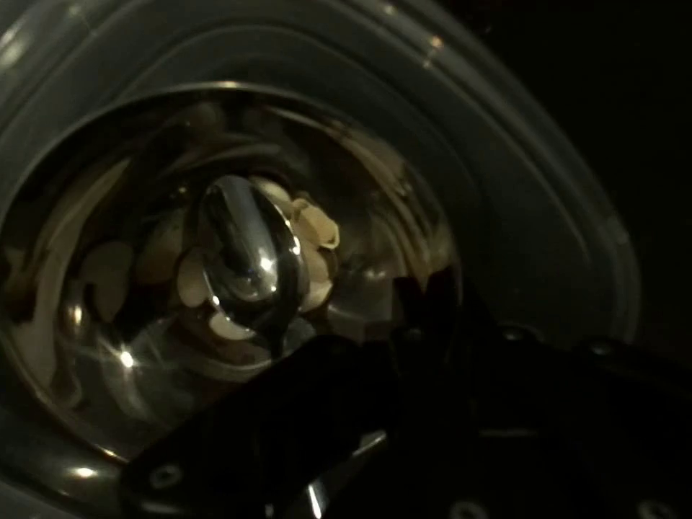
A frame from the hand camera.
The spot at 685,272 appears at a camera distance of 23.8 cm.
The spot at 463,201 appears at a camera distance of 19.8 cm.
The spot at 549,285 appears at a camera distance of 21.2 cm.
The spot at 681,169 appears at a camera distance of 21.5 cm.
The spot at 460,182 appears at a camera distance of 19.5 cm.
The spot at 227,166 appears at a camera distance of 16.1 cm.
